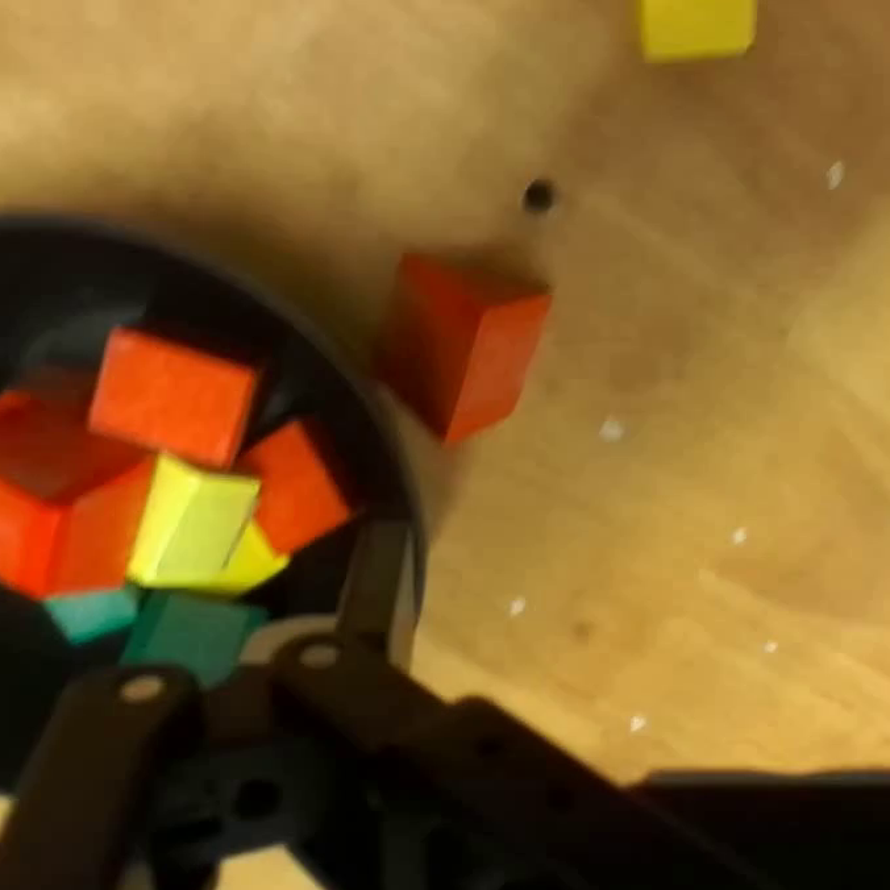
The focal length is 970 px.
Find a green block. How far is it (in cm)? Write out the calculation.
Position in the image: (191, 633)
Edge pixels: (137, 620), (241, 650)
Size in the image = sqrt((241 - 137)^2 + (650 - 620)^2) = 108 px
Real size: about 3.3 cm
Depth = focal length * real size / size in the image = 970 * 3.3 / 108 = 29.6 cm
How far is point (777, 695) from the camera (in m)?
0.368
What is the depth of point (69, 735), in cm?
9.8
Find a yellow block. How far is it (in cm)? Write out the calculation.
Position in the image: (203, 502)
Edge pixels: (143, 517), (235, 542)
Size in the image = sqrt((235 - 143)^2 + (542 - 517)^2) = 95 px
Real size: about 2.7 cm
Depth = focal length * real size / size in the image = 970 * 2.7 / 95 = 27.6 cm
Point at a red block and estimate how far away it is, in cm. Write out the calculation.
Position in the image: (173, 392)
Edge pixels: (100, 376), (246, 421)
Size in the image = sqrt((246 - 100)^2 + (421 - 376)^2) = 153 px
Real size: about 3.9 cm
Depth = focal length * real size / size in the image = 970 * 3.9 / 153 = 24.7 cm
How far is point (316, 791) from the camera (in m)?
0.115
